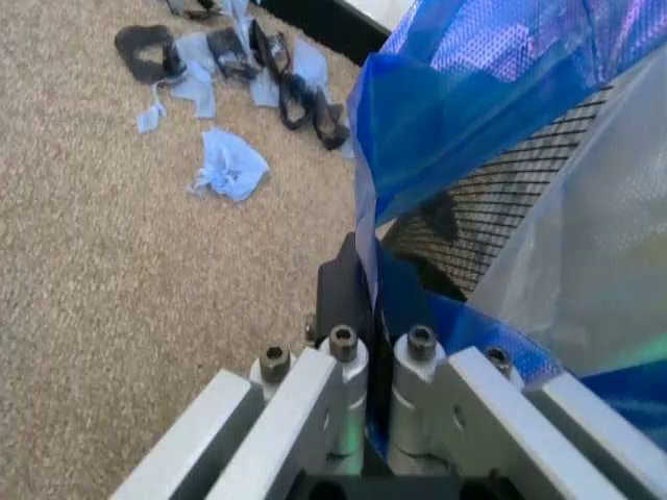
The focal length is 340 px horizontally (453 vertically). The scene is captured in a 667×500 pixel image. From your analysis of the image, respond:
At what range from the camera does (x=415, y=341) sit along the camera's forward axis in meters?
0.086

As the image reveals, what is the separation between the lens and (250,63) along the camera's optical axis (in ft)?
1.193

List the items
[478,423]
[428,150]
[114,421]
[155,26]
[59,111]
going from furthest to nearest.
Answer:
[155,26], [59,111], [114,421], [428,150], [478,423]

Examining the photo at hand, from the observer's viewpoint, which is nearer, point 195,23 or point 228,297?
point 228,297

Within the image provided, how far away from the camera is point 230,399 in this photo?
2.81 inches

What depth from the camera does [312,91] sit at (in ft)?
1.274

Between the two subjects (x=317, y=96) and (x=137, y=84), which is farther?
(x=317, y=96)

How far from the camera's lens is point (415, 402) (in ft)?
0.278

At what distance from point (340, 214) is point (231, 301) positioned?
0.443ft

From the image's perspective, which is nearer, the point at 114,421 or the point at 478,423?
the point at 478,423

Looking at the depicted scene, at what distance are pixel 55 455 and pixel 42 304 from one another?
70mm

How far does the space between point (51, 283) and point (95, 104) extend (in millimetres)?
121

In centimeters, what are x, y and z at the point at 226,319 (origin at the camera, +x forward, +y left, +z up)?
(25.9, 8.1, -3.9)

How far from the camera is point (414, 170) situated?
0.110m

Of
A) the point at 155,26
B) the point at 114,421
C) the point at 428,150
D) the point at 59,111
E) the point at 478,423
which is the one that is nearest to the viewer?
the point at 478,423

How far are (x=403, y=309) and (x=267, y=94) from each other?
1.011 feet

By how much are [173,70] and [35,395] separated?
229mm

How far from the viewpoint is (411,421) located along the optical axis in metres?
0.087

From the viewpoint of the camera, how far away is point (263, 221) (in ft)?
1.000

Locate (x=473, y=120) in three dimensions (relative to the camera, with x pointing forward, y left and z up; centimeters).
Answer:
(11.0, -4.6, 3.2)

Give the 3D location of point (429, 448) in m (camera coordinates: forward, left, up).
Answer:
(0.086, -0.025, -0.038)

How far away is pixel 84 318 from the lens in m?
0.217

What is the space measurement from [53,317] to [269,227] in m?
0.159
